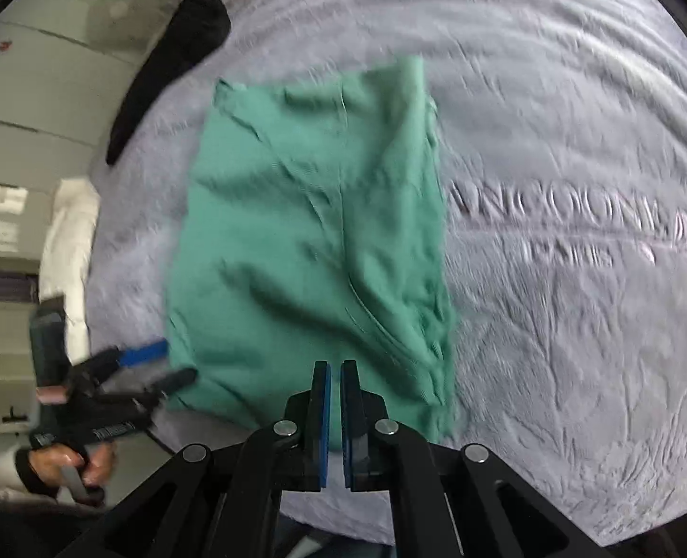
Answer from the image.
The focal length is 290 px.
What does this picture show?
A wrist or hand-held camera looks down at a green cloth spread on a soft grey cover, with black gripper jaws at the bottom and a hand holding another black gripper at the left.
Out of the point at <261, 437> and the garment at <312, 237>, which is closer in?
The point at <261, 437>
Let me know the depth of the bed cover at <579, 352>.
0.127 m
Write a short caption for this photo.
A green piece of cloth lies on a grey embossed cover in front of a black gripper.
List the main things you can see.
Green cloth, grey embossed cover, two black grippers, a hand, a black object, a cream object
